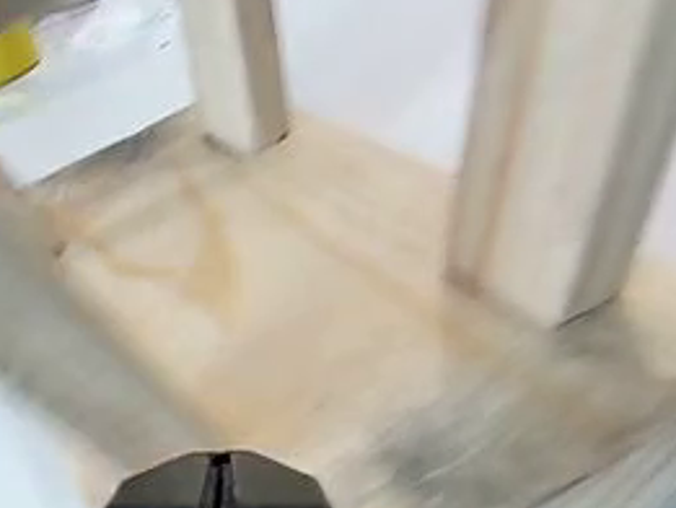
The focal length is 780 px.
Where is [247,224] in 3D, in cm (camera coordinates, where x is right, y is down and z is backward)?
(-2.9, -0.9, -25.4)

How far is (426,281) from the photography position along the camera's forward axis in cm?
20.8

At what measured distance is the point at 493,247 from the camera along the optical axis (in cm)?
19.2

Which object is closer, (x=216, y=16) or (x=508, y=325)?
(x=508, y=325)

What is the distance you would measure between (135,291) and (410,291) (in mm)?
84

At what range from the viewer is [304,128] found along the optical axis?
11.82 inches

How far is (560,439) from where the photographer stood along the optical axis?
0.156 meters

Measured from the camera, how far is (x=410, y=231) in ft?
0.755

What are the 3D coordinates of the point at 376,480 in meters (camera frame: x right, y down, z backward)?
(0.008, 0.043, -0.147)

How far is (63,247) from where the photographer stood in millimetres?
267

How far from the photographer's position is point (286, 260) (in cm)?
23.1

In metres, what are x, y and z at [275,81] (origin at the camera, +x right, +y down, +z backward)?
(-0.022, -0.058, -0.287)

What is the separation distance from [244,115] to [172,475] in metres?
0.215

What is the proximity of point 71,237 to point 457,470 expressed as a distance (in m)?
0.175

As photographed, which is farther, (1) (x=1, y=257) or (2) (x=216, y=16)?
(2) (x=216, y=16)

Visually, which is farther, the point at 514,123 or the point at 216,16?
the point at 216,16

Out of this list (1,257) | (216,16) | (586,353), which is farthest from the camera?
(216,16)

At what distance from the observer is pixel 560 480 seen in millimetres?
147

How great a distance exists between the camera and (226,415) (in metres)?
0.169

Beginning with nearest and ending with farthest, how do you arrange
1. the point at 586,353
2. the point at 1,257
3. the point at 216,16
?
the point at 1,257 < the point at 586,353 < the point at 216,16

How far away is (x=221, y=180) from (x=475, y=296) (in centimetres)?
11.6

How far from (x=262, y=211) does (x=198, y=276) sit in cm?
3.5
